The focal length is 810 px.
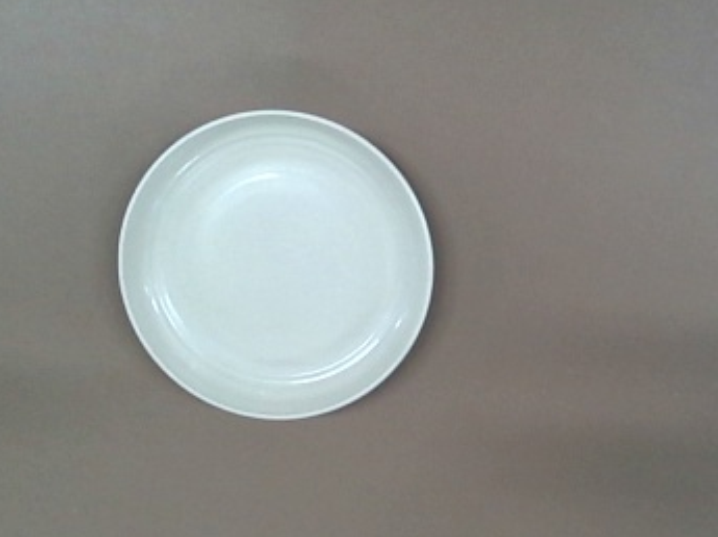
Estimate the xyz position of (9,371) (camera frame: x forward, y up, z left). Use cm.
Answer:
(56.3, -7.0, 23.6)

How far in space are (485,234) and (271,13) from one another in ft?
0.643

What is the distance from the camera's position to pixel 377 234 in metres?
0.526

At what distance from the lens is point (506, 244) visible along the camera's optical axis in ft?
1.735

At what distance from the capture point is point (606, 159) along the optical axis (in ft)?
1.696

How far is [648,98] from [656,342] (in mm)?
162

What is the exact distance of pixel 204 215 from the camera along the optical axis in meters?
0.531

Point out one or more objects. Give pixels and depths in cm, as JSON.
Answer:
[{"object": "beige plate", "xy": [277, 263], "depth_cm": 53.5}]

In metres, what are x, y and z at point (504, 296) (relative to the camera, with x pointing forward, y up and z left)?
(0.534, -0.019, -0.098)

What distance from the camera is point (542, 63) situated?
0.510 meters

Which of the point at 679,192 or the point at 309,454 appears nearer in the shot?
the point at 679,192

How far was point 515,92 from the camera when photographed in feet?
1.686

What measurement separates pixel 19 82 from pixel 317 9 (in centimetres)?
19.6

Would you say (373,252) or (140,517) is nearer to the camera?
(373,252)

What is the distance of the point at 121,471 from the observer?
1.869 ft

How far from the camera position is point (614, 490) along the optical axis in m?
0.549

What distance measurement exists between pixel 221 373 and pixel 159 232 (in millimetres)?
102
